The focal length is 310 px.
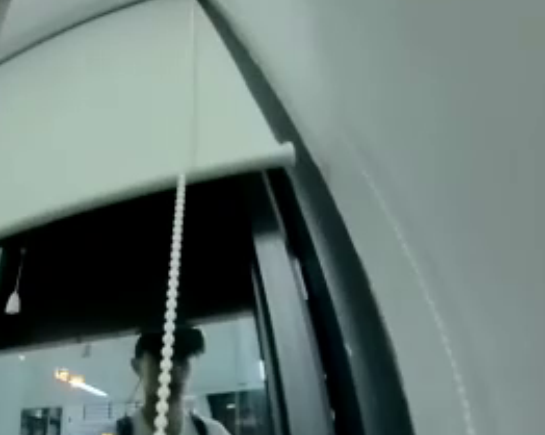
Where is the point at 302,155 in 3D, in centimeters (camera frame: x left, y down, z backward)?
(-3.3, -6.7, -36.6)

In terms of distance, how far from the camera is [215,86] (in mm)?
438

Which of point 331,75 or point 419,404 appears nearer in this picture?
point 419,404

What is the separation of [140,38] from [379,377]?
741 mm

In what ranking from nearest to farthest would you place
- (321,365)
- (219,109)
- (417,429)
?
(417,429)
(321,365)
(219,109)

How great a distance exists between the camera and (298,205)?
1.056 ft

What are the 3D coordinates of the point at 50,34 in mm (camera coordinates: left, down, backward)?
(639, -655, -849)

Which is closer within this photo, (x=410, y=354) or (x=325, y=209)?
(x=410, y=354)

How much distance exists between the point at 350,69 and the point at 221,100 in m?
0.214

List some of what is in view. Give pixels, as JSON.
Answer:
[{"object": "pale grey roller blind", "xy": [69, 138]}]

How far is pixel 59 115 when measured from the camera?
44.0cm

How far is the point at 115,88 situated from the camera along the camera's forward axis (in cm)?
47.4

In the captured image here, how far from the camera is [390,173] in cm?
21.3

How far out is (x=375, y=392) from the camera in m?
0.204

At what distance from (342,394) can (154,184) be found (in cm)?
25.6

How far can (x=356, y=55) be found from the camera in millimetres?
217

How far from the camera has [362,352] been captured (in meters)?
0.223

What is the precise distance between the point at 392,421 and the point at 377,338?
6.0 cm
